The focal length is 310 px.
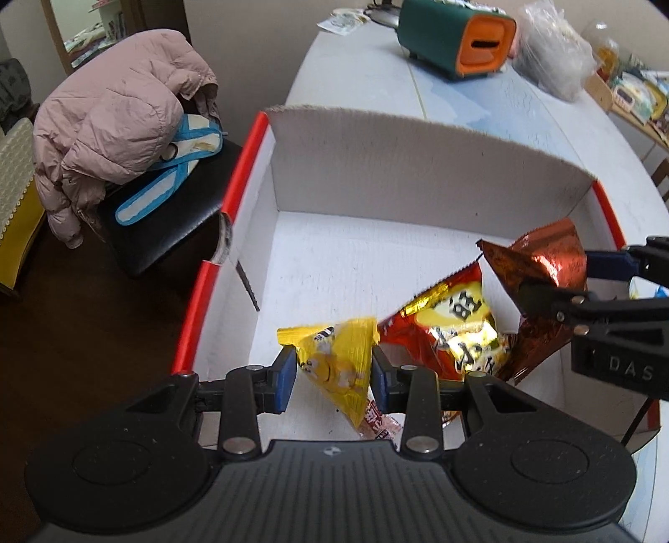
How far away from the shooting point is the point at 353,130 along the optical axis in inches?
7.81

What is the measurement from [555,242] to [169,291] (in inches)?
36.02

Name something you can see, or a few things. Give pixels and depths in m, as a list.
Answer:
- pink jacket (112,125): 0.503 m
- yellow snack packet (338,359): 0.142 m
- white cardboard box (356,166): 0.227 m

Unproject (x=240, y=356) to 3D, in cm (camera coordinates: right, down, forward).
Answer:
(-5.9, 5.0, 19.2)

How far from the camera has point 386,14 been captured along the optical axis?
56.7 centimetres

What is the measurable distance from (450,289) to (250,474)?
0.539ft

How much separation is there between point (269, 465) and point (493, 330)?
6.10 inches

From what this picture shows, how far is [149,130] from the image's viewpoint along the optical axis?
1.766 ft

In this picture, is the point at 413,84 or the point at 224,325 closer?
the point at 224,325

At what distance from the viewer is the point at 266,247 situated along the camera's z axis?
240mm

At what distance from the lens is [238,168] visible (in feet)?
0.519

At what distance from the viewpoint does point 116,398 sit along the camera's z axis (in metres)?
0.828

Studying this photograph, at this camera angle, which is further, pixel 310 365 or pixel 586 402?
pixel 586 402

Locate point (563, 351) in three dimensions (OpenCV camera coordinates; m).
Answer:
(0.208, 0.066, 0.220)

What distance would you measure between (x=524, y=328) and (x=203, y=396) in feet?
0.578

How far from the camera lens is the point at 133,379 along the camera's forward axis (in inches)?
34.04

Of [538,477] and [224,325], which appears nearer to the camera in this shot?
[538,477]

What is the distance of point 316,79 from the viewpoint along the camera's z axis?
40.1 centimetres
